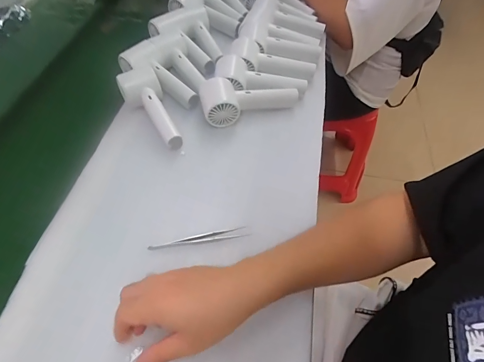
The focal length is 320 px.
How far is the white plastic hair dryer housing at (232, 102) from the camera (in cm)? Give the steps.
Edges: (204, 116), (296, 89)
Real span across the line of sight ≈ 16.0 cm
Span in the image = √((296 - 204)² + (116 - 89)²) = 96 px
Depth = focal length · real span / span in the image = 320 · 16.0 / 96 = 53.3 cm
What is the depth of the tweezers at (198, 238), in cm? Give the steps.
Edges: (147, 248), (246, 231)
Real span across the line of sight ≈ 12.6 cm
Span in the image = √((246 - 147)² + (248 - 231)²) = 100 px
Depth = focal length · real span / span in the image = 320 · 12.6 / 100 = 40.3 cm
